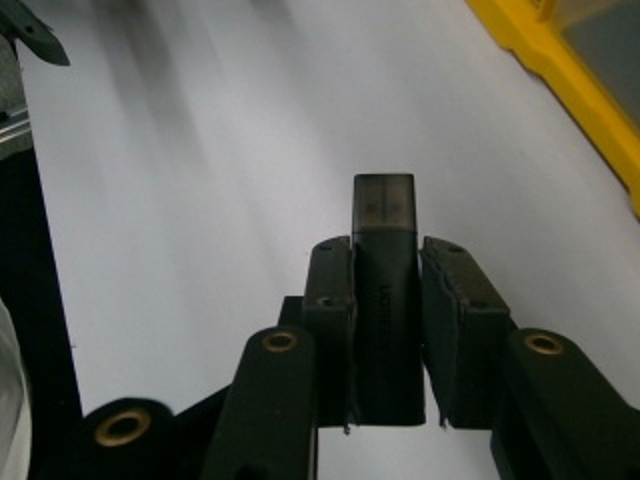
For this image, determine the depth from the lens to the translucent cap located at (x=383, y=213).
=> Close to 3.6 inches.
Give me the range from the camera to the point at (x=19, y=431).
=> Somewhere near 10.7 inches.
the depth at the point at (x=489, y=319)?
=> About 2.6 inches.
